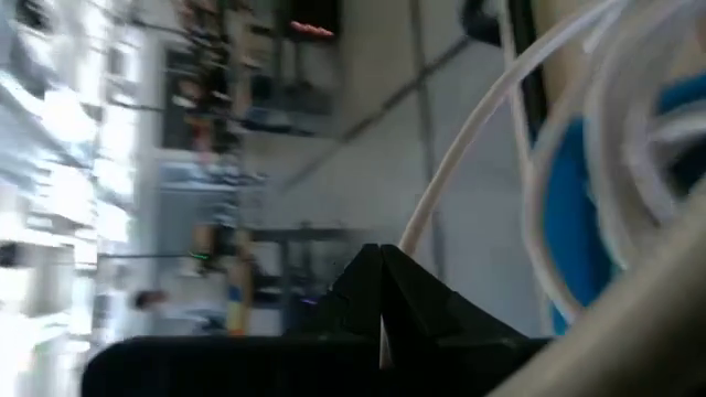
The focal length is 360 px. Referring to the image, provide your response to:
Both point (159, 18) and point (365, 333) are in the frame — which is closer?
point (365, 333)

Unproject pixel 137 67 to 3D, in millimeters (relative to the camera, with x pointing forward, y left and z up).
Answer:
(3740, 2310, 1426)

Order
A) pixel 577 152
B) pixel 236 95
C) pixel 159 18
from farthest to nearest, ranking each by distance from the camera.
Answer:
pixel 159 18 > pixel 236 95 > pixel 577 152

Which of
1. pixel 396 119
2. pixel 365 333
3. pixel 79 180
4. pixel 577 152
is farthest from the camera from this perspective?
pixel 79 180

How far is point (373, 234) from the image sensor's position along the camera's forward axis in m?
2.519

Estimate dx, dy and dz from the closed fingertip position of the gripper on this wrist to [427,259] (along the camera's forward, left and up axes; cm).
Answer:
(186.5, -38.6, -29.7)

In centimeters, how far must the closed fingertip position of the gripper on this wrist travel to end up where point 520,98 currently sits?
35.3

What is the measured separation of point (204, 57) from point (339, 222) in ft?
7.022

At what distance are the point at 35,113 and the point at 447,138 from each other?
3.643m

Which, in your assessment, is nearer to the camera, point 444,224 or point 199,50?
point 444,224

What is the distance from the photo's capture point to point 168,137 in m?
3.866

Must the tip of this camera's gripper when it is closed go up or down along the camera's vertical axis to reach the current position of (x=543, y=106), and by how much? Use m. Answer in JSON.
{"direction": "up", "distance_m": 0.121}

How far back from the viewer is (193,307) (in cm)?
315.6

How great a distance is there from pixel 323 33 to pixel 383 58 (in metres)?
1.009

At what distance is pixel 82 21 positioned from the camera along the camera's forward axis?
3510 mm

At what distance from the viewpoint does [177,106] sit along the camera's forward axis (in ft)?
12.782

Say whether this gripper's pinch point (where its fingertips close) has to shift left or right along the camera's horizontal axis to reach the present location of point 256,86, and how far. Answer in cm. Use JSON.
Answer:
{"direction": "left", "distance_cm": 94.0}

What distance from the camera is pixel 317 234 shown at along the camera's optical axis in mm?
3064

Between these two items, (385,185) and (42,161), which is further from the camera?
(42,161)

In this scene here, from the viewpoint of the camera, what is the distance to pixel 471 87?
166.5 centimetres

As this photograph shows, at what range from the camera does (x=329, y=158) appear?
3.316 meters

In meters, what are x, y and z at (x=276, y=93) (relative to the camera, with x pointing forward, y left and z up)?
(3.300, 0.735, 1.012)

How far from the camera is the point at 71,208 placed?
339.7 centimetres

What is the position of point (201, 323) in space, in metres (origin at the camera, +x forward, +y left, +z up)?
(3.129, 1.361, -1.068)

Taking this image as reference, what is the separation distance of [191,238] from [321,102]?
2.107 metres

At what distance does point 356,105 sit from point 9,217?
10.058 feet

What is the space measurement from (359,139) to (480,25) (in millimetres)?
2330
